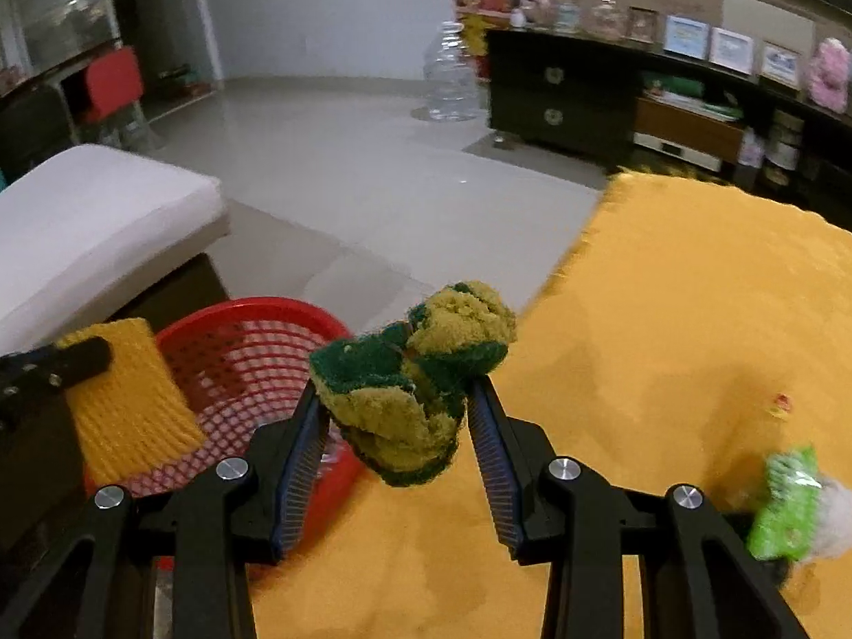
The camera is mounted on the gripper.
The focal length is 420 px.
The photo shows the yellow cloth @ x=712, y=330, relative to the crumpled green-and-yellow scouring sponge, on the right.
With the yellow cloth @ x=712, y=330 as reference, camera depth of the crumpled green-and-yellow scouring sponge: closer.
